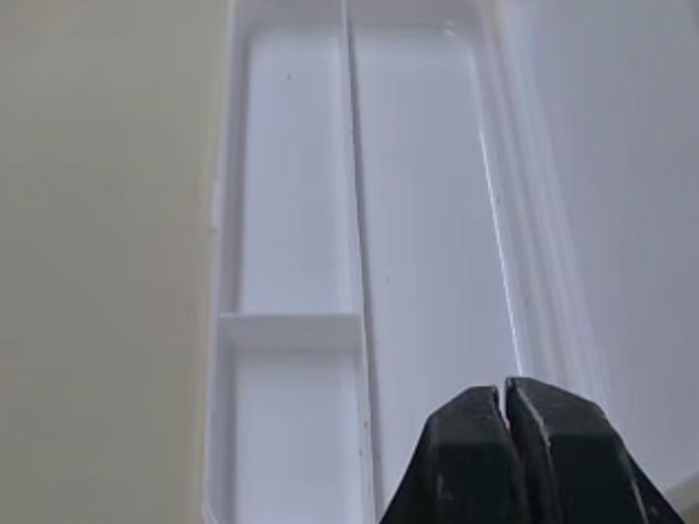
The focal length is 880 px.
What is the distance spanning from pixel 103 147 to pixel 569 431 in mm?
221

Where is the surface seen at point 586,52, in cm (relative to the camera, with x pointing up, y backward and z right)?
(5.8, -24.3, 6.6)

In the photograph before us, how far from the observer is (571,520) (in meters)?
0.07

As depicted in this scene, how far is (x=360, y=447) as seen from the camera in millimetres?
214

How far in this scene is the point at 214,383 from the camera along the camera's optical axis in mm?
220

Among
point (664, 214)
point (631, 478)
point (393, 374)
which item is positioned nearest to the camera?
point (631, 478)

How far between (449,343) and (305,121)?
9.0cm

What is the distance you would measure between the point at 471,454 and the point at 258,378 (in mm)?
154

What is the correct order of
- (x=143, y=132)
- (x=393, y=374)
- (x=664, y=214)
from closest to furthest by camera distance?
(x=664, y=214)
(x=393, y=374)
(x=143, y=132)

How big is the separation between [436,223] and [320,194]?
0.115 ft

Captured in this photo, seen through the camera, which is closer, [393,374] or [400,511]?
[400,511]

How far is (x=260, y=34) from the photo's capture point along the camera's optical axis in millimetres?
302

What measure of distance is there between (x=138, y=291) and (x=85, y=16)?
11.5 cm

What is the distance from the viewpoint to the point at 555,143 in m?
0.25

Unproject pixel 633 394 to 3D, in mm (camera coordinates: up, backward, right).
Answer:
(-31, -198, 66)

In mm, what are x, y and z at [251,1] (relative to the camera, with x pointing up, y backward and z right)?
(88, -307, -33)

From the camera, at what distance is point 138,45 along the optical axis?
29.7 cm

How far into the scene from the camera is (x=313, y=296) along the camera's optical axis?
0.24 meters

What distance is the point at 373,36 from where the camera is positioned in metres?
0.31

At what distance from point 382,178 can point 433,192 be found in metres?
0.02

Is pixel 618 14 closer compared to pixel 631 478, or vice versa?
pixel 631 478

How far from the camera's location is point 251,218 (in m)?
0.26
